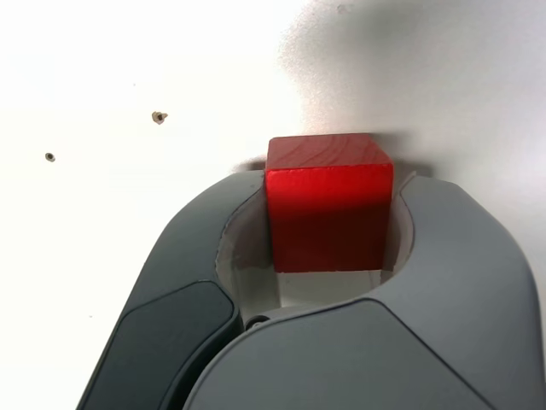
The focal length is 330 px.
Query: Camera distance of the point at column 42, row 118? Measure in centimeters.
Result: about 14.4 cm
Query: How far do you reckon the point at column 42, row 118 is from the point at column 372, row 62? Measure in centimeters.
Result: about 14.0 cm
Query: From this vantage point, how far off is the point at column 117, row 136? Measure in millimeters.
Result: about 145 mm
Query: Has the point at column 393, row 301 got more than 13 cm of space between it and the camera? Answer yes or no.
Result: no
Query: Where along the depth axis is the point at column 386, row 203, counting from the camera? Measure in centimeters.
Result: about 10.3 cm
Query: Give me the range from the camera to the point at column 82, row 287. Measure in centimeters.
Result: about 18.4 cm
